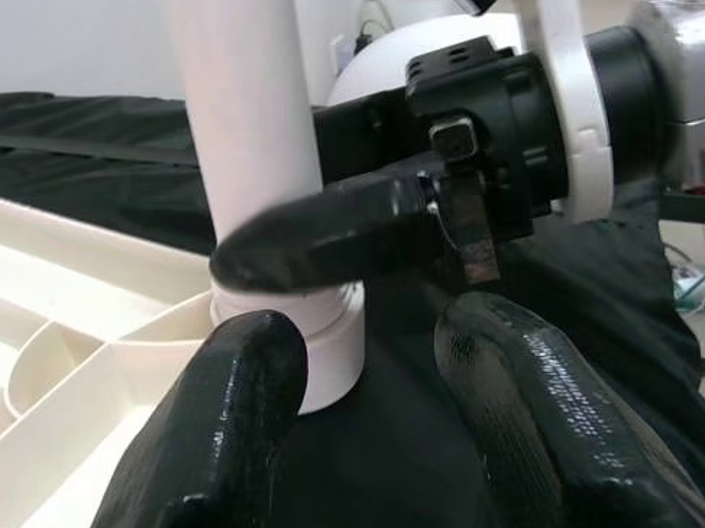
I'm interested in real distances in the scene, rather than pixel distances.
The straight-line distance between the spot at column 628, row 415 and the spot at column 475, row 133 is 9.8 cm.
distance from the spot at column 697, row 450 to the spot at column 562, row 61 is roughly 13.8 cm
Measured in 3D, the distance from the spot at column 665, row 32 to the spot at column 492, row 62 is 4.1 cm.
